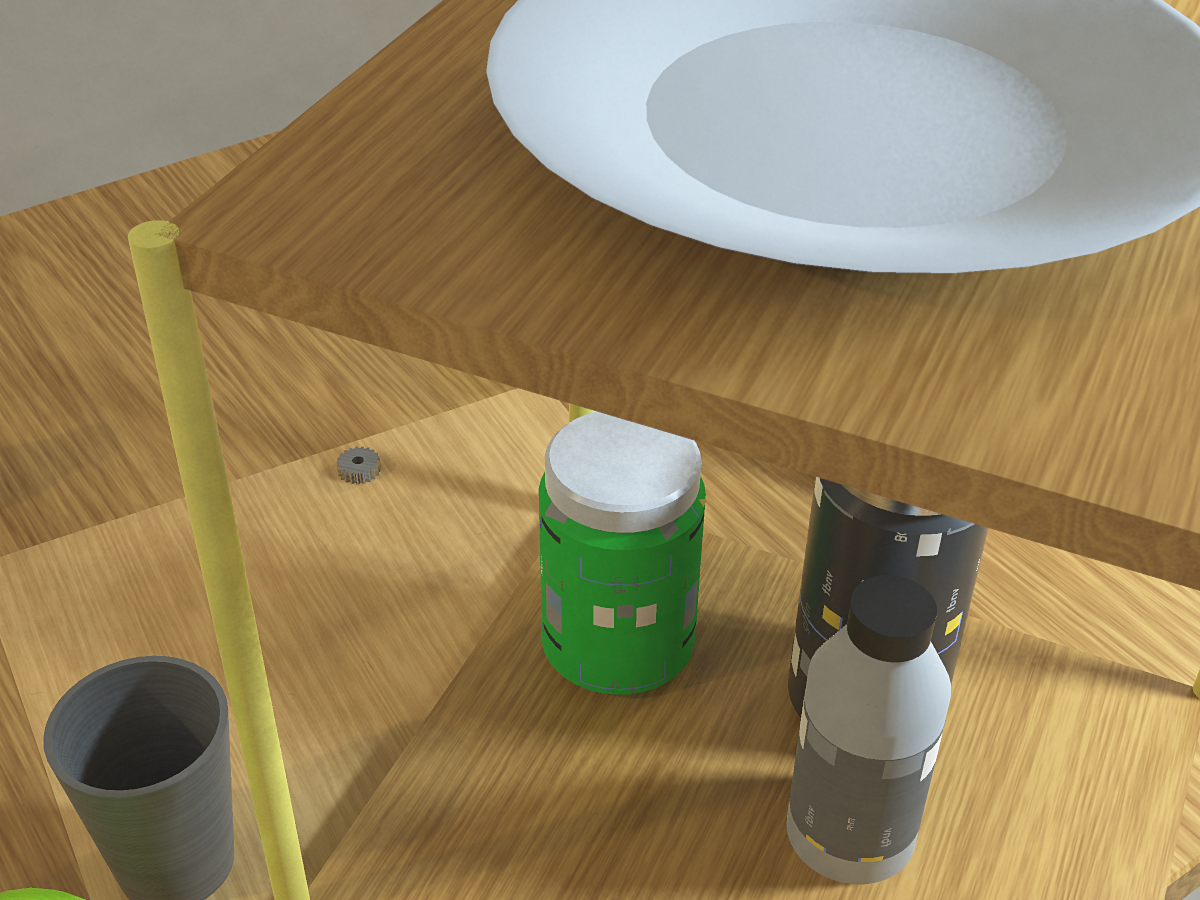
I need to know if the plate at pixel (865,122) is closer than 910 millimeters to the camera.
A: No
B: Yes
B
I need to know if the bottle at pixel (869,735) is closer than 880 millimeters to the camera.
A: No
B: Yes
B
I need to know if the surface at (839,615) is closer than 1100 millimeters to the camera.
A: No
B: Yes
B
